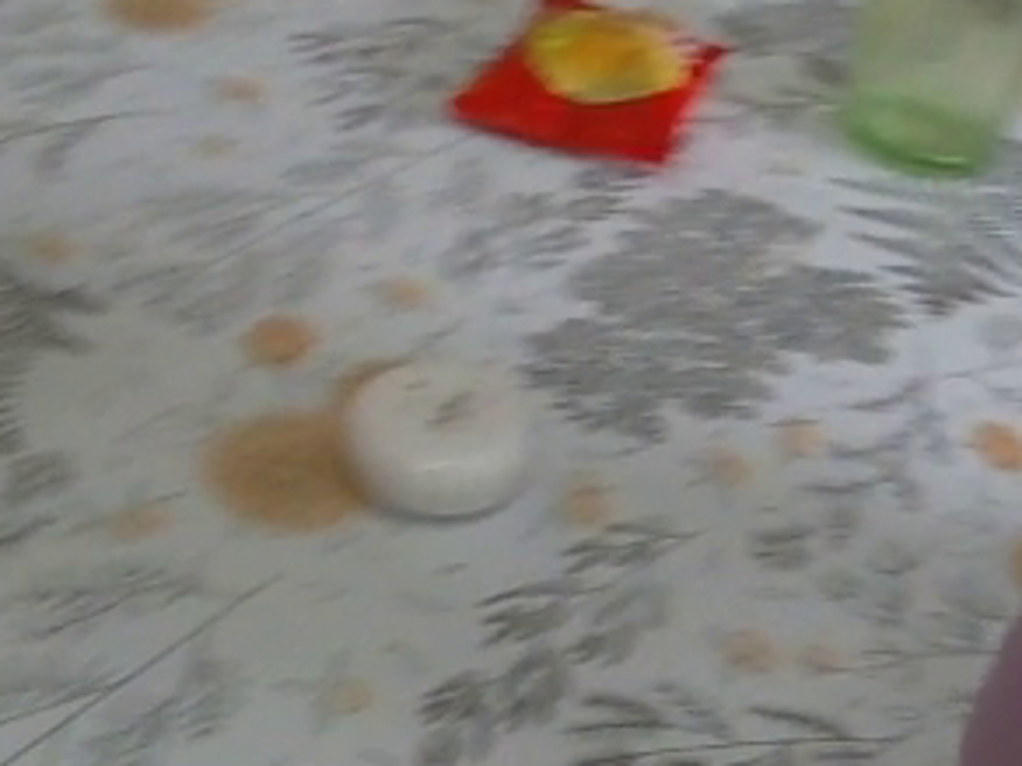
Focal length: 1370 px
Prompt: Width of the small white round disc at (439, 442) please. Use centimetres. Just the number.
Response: 4.8

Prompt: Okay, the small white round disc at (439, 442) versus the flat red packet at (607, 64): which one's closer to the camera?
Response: small white round disc

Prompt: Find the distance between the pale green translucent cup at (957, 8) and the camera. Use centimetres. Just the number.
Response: 48.2

